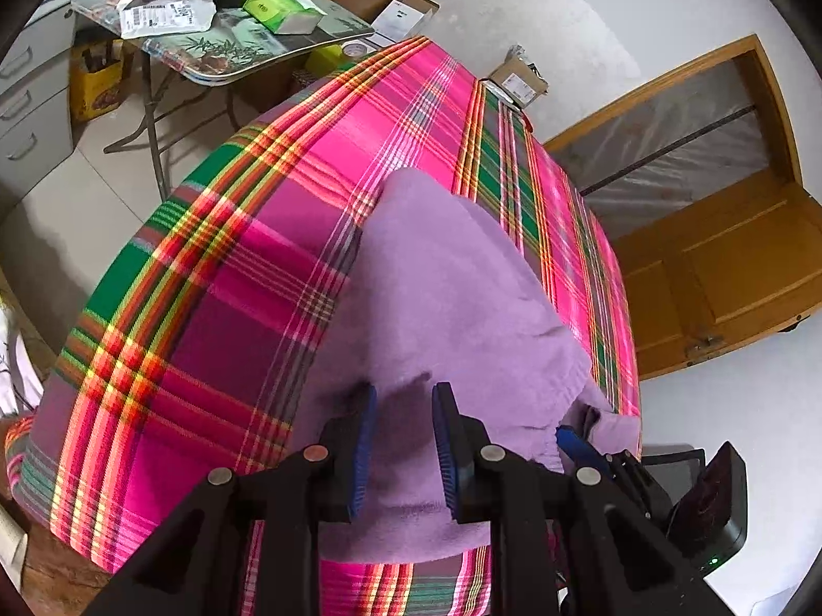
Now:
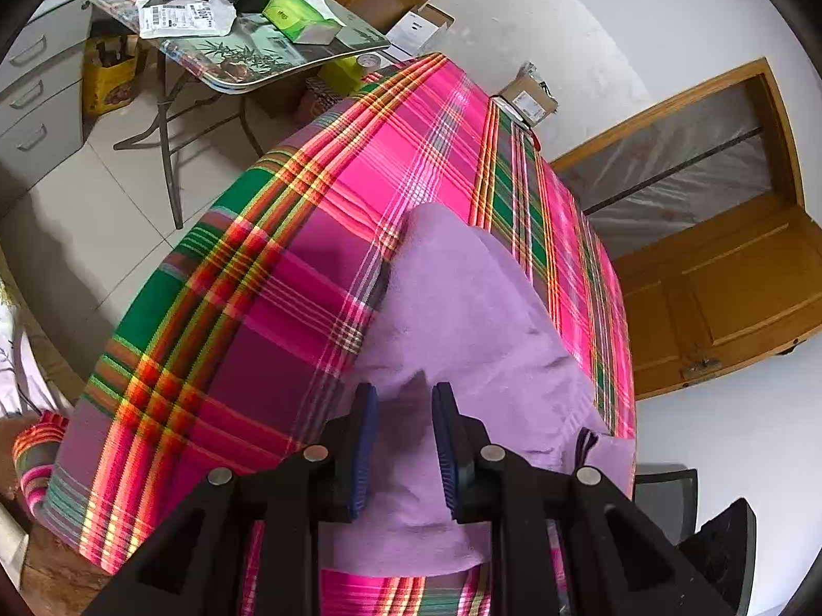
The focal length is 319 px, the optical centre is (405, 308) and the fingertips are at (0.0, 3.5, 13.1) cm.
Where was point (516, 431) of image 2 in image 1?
[507, 405]
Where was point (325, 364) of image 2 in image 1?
[293, 331]
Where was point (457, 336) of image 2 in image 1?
[439, 302]
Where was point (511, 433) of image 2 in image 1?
[502, 406]
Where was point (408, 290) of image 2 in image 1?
[383, 256]
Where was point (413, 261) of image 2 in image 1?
[389, 226]
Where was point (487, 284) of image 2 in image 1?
[470, 250]
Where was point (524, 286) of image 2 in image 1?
[512, 254]
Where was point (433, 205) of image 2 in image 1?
[410, 171]
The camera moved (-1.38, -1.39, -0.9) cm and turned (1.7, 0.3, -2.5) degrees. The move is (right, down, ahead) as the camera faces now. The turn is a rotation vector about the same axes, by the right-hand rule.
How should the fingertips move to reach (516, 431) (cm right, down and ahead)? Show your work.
Same point in image 1: (507, 405)
Lens distortion: too large to triangulate
Estimated depth ≈ 18.1 cm
Right of the camera ≈ 7.0 cm
Down from the camera ≈ 7.8 cm
From the fingertips = (right, down, depth) − fingertips = (7.0, 7.8, 18.1) − (0.0, 3.5, 13.1) = (7.0, 4.3, 5.0) cm
Would the fingertips close on that exact spot? no
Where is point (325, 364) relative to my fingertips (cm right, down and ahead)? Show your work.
Same point in image 1: (293, 331)
Lens distortion: too large to triangulate
Estimated depth ≈ 14.3 cm
Right of the camera = (x − centre x) × depth / focal length = (325 − 405) × 14.3 / 319 = -3.6 cm
Down from the camera = (y − centre y) × depth / focal length = (364 − 308) × 14.3 / 319 = 2.5 cm
From the fingertips = (right, down, depth) − fingertips = (-3.6, 2.5, 14.3) − (0.0, 3.5, 13.1) = (-3.6, -1.0, 1.2) cm
Would the fingertips close on that exact spot? maybe
